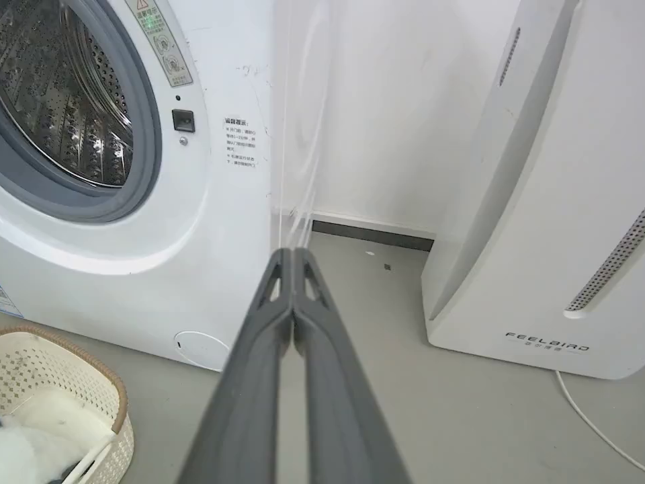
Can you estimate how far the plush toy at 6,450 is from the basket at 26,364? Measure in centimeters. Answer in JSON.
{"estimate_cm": 17.7}

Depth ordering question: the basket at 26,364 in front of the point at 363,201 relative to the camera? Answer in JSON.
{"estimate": true}

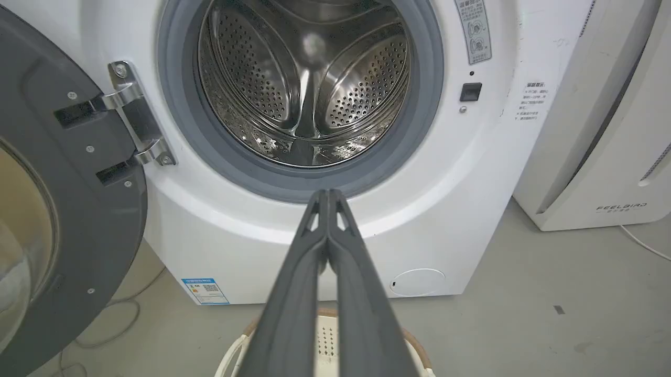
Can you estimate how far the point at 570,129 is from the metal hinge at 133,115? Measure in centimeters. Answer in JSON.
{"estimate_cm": 86.0}

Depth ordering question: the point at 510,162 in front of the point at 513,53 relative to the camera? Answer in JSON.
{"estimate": false}

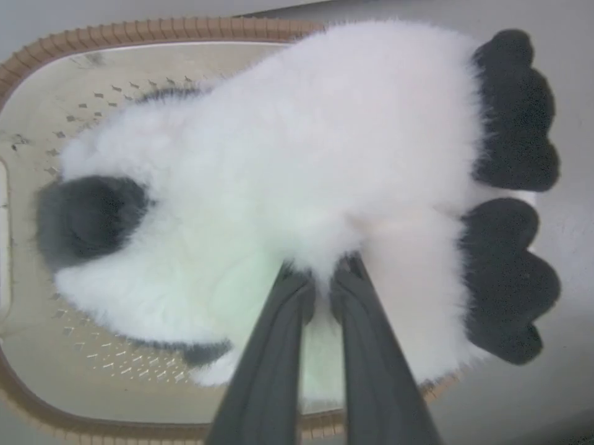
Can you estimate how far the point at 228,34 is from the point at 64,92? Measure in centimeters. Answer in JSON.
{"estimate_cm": 11.9}

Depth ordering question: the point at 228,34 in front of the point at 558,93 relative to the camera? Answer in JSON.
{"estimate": true}

